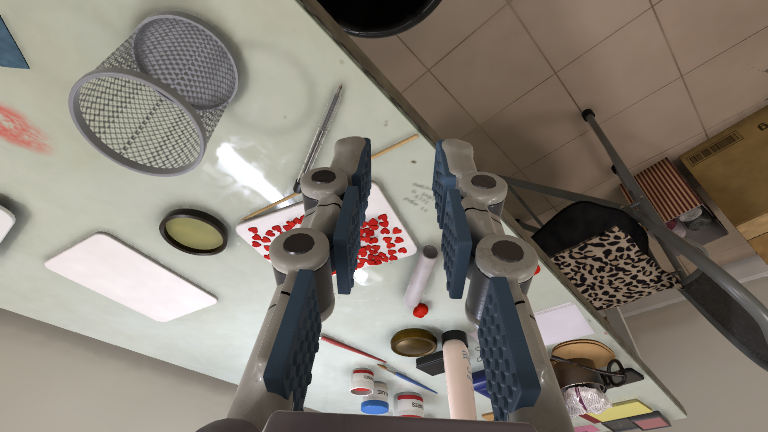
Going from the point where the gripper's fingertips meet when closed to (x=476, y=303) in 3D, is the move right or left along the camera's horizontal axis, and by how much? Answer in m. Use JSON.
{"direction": "right", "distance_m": 0.018}

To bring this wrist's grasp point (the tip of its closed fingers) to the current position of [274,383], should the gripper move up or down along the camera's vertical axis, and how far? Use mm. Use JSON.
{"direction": "down", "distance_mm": 40}

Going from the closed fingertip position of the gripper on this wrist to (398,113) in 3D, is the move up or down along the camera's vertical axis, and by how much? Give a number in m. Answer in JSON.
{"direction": "up", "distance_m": 0.085}

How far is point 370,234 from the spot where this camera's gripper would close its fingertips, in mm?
334

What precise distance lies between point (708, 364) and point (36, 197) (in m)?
2.224

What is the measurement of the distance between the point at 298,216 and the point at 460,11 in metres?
0.801

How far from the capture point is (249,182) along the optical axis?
0.423 meters

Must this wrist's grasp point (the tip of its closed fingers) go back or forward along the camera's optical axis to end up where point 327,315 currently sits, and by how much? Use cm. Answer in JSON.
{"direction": "back", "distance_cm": 3.3}

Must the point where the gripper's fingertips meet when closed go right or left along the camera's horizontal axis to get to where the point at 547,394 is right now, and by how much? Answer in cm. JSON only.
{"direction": "right", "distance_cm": 2.4}

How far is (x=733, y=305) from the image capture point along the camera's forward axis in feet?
2.885

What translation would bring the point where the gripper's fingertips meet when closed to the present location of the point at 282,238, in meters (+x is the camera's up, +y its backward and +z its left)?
(-0.015, 0.041, 0.032)

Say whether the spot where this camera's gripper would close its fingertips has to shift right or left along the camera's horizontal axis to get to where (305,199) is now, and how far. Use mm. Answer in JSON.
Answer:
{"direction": "left", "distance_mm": 31}

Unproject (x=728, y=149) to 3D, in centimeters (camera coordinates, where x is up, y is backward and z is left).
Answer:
(20.6, -120.5, -106.7)

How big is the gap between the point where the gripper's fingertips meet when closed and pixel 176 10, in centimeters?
26.9

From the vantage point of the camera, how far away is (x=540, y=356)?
0.074 meters

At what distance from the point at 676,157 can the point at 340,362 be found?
4.294 ft

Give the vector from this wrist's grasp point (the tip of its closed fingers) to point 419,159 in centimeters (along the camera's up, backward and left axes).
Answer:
(4.8, -25.9, -3.0)

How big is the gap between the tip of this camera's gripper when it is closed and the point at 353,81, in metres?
0.226

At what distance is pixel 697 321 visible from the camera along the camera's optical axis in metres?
1.738

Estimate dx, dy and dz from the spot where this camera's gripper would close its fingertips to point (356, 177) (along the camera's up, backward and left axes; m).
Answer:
(0.003, 0.013, 0.015)
